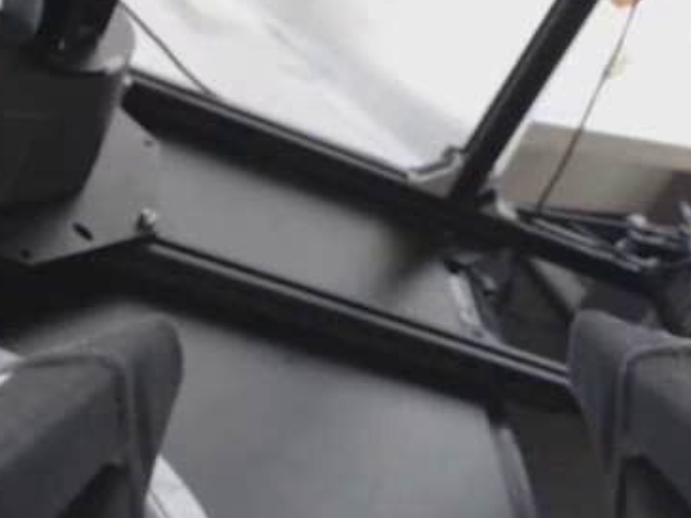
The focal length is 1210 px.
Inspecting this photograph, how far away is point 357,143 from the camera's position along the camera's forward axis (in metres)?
0.822

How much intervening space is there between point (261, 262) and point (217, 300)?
5.3cm

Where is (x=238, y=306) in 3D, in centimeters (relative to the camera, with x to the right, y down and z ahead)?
(-5.5, 2.5, 62.8)

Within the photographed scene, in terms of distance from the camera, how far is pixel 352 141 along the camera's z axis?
821 mm

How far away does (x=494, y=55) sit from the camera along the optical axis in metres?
0.812

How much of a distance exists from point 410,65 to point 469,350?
262 mm

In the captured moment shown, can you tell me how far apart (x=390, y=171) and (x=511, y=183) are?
12.7 centimetres

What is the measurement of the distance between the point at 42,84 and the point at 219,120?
219mm

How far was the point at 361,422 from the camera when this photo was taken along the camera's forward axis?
0.603 meters

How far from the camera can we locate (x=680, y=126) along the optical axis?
43.91 inches

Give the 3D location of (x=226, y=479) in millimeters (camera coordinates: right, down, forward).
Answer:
(-51, 96, 528)

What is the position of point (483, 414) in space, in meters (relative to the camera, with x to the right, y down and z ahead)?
(0.075, 0.085, 0.658)

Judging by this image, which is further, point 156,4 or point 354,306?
point 156,4

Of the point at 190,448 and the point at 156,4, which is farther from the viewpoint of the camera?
the point at 156,4

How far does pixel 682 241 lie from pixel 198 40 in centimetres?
35.6

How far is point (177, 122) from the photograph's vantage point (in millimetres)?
740

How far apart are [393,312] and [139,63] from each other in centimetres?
23.8

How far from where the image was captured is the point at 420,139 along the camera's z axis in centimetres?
84.6

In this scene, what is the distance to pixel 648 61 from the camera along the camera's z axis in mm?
1228

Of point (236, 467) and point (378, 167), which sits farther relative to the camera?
point (378, 167)

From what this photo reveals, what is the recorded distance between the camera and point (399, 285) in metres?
0.721
